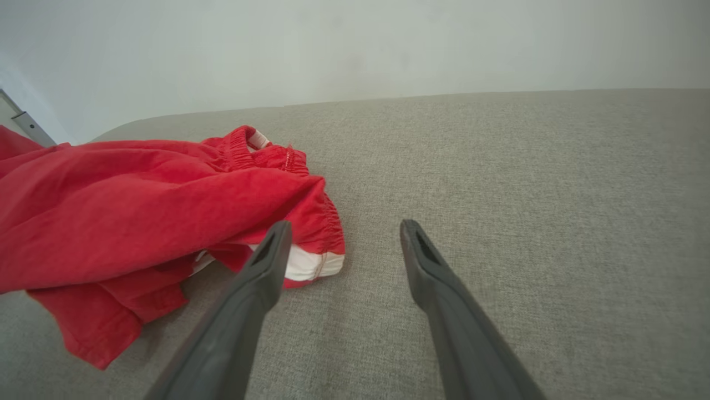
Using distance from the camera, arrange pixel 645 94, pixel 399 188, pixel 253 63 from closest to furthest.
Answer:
pixel 399 188 < pixel 645 94 < pixel 253 63

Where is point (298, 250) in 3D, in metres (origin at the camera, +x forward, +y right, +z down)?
(0.139, -0.029, 0.026)

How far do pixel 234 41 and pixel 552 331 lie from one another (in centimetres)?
62.5

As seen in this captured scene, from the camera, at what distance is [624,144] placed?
0.205 meters

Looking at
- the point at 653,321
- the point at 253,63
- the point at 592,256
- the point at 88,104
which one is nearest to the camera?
the point at 653,321

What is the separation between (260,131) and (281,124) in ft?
0.087

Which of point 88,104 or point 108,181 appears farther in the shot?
point 88,104

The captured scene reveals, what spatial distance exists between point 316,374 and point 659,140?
30.2cm

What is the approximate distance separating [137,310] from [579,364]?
0.708ft

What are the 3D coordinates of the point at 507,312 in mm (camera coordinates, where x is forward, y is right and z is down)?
(131, 74, 55)

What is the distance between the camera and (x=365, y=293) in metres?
0.150

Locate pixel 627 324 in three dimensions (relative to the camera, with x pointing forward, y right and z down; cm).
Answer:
(11.8, 12.4, 5.7)

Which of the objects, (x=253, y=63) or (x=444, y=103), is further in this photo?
(x=253, y=63)

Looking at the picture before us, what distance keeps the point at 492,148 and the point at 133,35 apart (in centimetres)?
74.8

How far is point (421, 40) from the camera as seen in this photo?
0.438 m

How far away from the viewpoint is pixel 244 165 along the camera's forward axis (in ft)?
0.605

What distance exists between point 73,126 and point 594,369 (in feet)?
4.060

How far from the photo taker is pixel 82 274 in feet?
0.386

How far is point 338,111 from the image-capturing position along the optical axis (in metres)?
0.343

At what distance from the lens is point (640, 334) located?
11.4 cm

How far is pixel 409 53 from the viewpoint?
1.494ft

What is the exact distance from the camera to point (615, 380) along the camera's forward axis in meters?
0.105

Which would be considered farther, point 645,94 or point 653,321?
point 645,94
